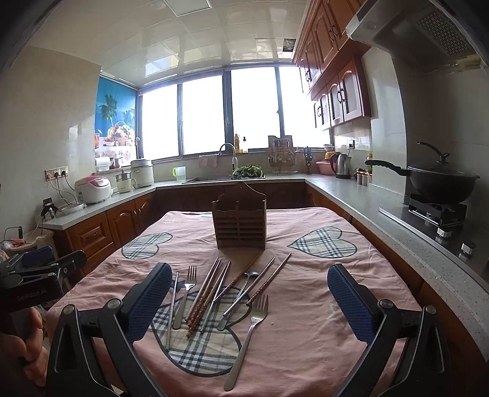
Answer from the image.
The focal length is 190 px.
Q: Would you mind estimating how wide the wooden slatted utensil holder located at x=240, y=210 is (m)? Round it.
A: 0.15 m
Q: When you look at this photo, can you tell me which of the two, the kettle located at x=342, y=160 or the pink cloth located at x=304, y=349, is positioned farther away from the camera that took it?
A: the kettle
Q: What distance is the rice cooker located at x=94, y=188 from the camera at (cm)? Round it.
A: 105 cm
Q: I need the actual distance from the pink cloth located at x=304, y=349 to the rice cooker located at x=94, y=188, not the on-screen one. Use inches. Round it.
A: 61 in
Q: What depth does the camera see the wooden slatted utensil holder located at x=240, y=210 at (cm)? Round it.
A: 50 cm
